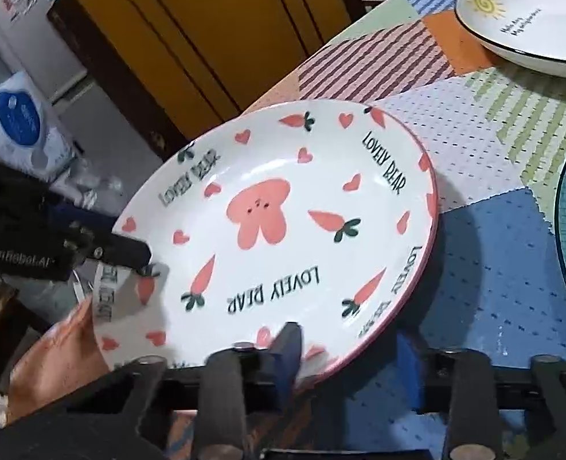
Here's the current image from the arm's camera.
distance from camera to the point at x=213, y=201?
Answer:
30.0 centimetres
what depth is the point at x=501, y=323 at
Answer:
18.5 centimetres
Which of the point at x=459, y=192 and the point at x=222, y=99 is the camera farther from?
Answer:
The point at x=222, y=99
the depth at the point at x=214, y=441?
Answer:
6.2 centimetres
